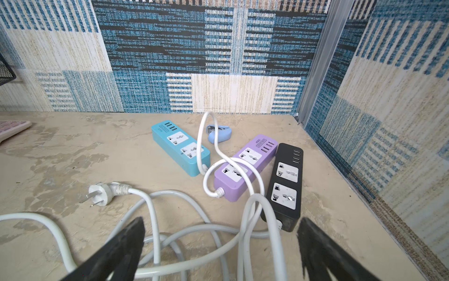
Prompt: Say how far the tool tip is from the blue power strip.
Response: 26.1 cm

